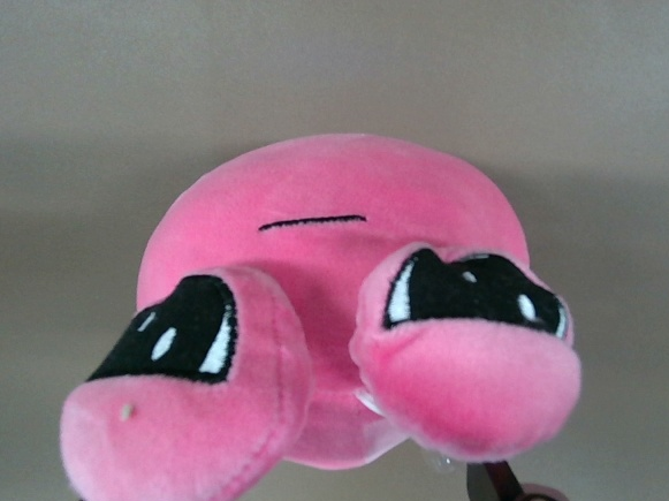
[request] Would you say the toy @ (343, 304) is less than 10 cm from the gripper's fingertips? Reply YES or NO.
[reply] YES
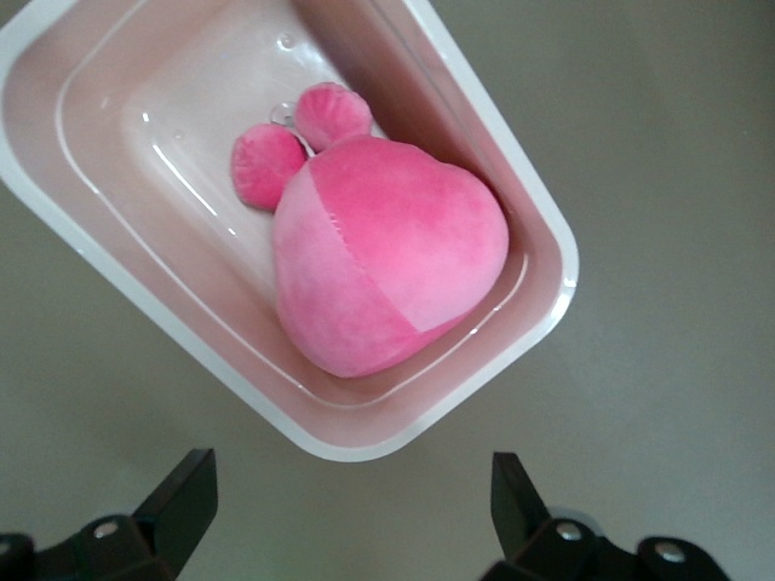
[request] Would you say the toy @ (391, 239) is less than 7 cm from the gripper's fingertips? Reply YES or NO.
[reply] NO
